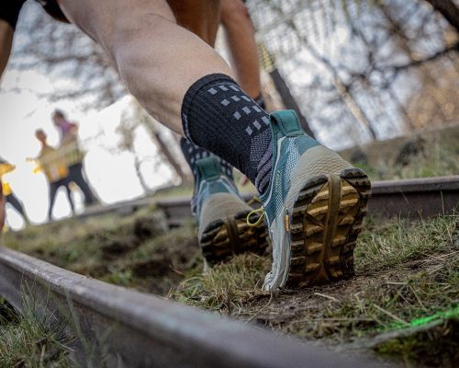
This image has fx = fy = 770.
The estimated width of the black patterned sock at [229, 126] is nine centimetres.
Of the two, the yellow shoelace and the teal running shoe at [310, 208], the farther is the yellow shoelace.
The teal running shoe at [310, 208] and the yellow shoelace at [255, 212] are twenty-eight centimetres apart.
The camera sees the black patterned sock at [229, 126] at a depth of ninety-four centimetres.
